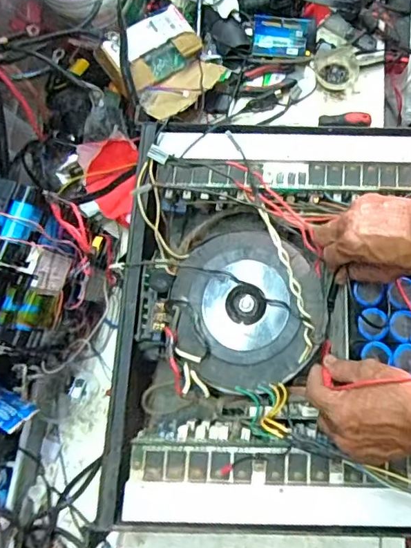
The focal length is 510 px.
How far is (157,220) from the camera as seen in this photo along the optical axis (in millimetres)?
589

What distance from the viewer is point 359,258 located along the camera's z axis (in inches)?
19.65

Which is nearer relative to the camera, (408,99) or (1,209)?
(1,209)

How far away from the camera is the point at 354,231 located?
490 millimetres

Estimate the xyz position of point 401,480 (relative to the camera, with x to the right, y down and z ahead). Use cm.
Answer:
(19.1, 19.4, 51.1)

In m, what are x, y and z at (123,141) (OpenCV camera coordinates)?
(-0.110, -0.185, 0.699)

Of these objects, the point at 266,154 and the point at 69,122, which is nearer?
the point at 266,154

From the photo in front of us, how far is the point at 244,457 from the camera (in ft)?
1.872

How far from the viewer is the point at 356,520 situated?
53.6 centimetres

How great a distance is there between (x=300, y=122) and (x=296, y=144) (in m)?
0.148

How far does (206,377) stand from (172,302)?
0.292ft

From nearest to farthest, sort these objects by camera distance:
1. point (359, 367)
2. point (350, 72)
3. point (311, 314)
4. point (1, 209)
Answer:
point (1, 209) → point (359, 367) → point (311, 314) → point (350, 72)

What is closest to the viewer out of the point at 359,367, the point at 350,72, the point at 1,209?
the point at 1,209

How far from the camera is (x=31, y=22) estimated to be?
2.177 ft

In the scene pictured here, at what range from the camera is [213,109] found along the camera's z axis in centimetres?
73.9

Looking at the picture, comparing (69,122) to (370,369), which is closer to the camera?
(370,369)

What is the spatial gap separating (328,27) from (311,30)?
62 millimetres

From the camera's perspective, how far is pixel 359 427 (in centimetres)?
48.9

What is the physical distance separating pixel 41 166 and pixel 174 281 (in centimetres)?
28.4

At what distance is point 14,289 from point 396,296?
401 mm

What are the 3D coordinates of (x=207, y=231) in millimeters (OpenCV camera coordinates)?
(5, -61, 701)

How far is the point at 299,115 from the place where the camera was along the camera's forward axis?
71.9 centimetres

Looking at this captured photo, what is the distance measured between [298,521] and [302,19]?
0.620 m
